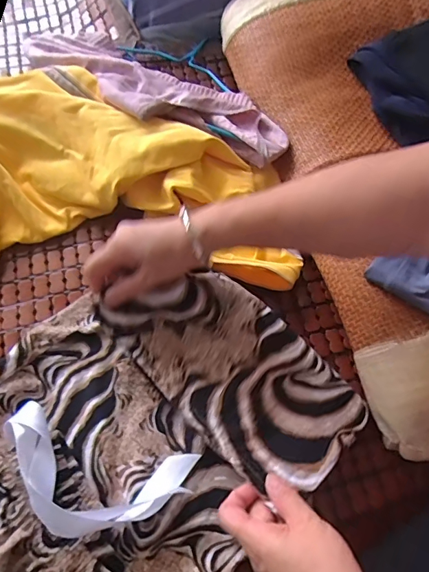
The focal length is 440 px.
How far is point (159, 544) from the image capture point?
37.5 cm

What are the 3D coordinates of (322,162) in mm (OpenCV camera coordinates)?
(124, -142, 504)

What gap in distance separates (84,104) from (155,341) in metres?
0.302

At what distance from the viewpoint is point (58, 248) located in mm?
516

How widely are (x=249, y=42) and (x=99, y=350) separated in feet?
1.448

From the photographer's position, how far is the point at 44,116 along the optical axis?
0.524m

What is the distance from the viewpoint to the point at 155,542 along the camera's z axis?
14.74 inches

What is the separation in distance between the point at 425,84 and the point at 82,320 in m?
0.455

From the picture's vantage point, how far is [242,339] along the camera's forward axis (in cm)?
44.9

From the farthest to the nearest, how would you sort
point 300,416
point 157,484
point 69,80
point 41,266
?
point 69,80 → point 41,266 → point 300,416 → point 157,484

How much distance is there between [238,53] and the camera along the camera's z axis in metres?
0.594

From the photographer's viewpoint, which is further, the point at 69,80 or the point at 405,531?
the point at 69,80

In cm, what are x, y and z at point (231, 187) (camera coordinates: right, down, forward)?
(2.0, -11.5, 51.0)

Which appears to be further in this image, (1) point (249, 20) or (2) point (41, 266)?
(1) point (249, 20)

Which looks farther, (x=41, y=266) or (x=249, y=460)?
(x=41, y=266)

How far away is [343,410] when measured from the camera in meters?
0.431

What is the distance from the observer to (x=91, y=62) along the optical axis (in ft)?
1.897

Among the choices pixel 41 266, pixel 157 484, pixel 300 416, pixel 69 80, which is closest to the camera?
pixel 157 484

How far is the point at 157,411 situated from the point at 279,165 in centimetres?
32.3

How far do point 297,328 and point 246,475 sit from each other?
0.547 feet

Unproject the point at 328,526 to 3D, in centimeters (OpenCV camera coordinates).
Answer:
(8.4, 17.8, 32.5)

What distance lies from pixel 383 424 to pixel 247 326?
6.33 inches

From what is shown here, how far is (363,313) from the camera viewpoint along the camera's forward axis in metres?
0.436
